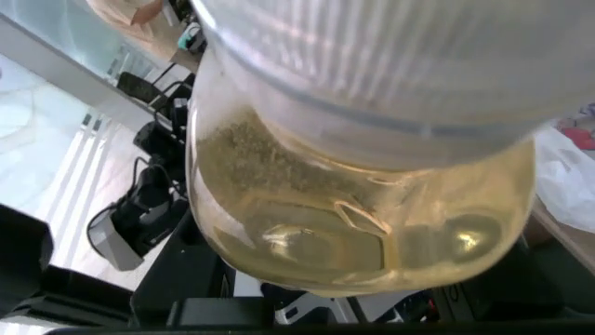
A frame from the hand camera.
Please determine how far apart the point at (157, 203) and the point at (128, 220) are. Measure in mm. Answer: ~63 millimetres
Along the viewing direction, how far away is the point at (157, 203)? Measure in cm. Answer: ~54.8 centimetres
